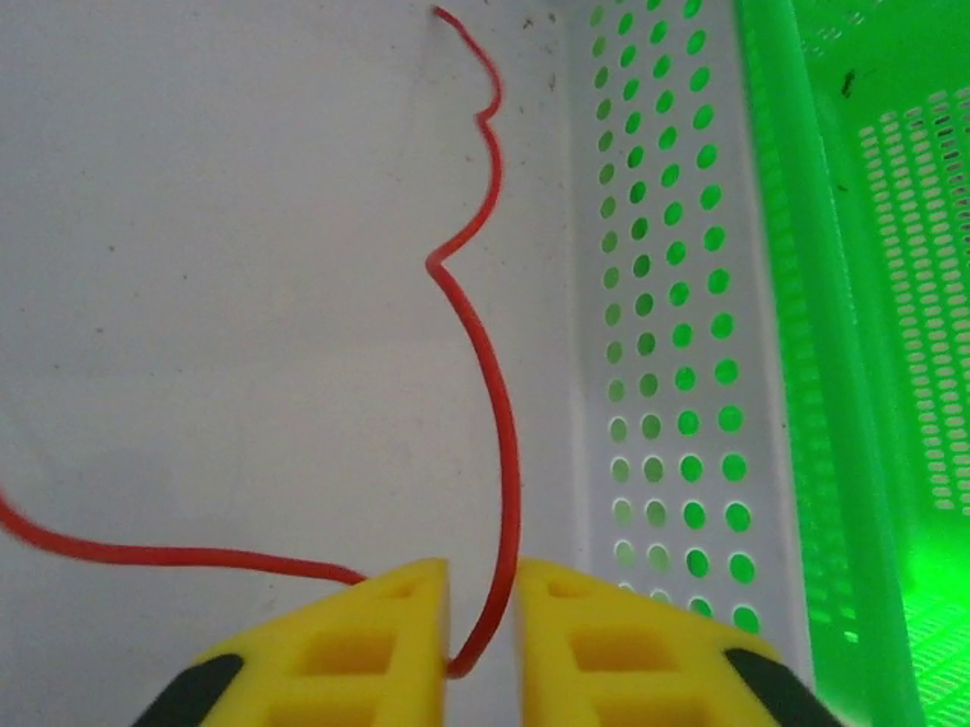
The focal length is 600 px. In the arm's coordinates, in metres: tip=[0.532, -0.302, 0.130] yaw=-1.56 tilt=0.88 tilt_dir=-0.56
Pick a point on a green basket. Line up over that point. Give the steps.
Green basket: pixel (860, 82)
Going straight down, the gripper lands at: (300, 558)
Error right in the image ≈ 0.315 m
Error up in the image ≈ 0.269 m
Image right, in the arm's axes = (cos(yaw), sin(yaw)) = (cos(-1.56), sin(-1.56)) = (0.011, -1.000)
Image up, in the arm's axes = (-sin(yaw), cos(yaw)) = (1.000, 0.011)
Move = error right * image right + error up * image up = 0.315 * (0.011, -1.000) + 0.269 * (1.000, 0.011) = (0.272, -0.312) m
New position = tip + move = (0.532, -0.302) + (0.272, -0.312) = (0.804, -0.614) m
Length of the move = sqrt(0.272^2 + (-0.312)^2) = 0.414 m
Already lined up (within 0.02 m)? 0.414 >= 0.02, so no
